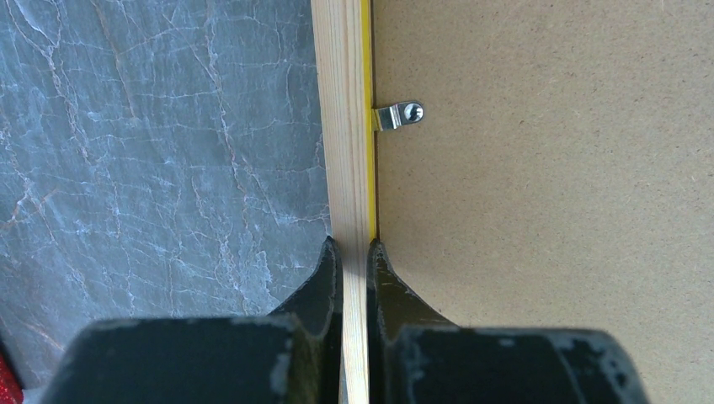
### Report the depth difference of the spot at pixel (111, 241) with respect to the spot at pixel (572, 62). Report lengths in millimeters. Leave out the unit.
113

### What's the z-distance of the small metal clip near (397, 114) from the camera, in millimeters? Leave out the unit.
123

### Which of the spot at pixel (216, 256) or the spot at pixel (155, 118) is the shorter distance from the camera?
spot at pixel (155, 118)

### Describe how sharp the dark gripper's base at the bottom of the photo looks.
Blurry and out of focus.

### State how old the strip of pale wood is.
The photo can't show how old the wood is.

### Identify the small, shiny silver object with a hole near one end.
It is a small metal clip or bracket.

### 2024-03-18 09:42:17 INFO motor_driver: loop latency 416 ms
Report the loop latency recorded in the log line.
The recorded loop latency is 416 ms.

